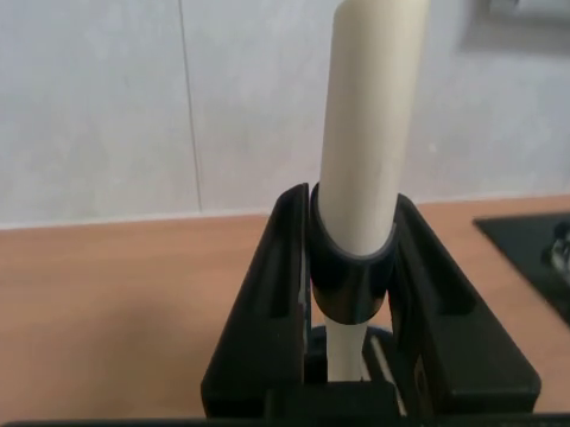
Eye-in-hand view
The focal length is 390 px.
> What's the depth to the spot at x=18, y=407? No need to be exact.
37 cm.
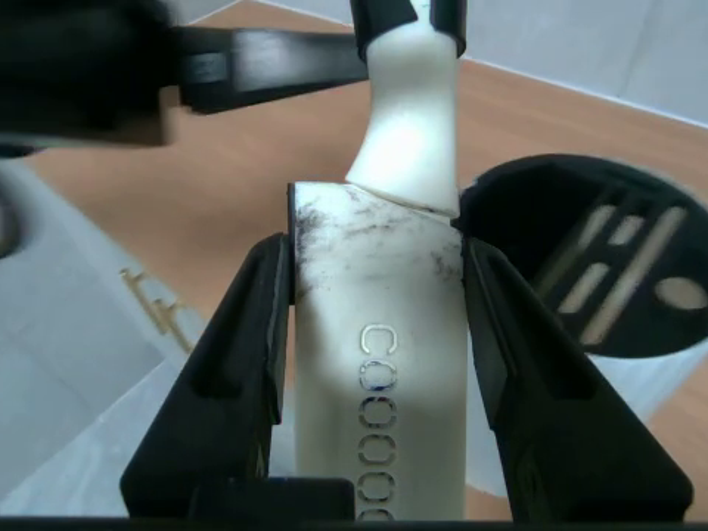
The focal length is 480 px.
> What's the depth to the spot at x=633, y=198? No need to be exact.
26 cm.
